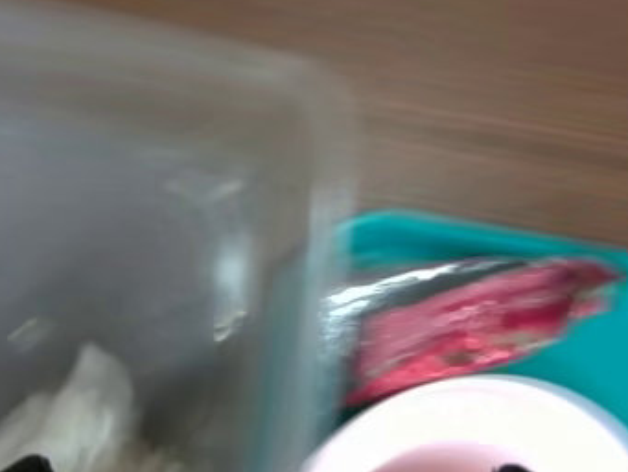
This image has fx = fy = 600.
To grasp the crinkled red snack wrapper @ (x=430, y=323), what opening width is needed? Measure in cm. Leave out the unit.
4.6
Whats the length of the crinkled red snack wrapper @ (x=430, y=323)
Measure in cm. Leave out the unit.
13.4
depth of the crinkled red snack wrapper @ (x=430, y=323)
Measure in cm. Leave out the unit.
24.2
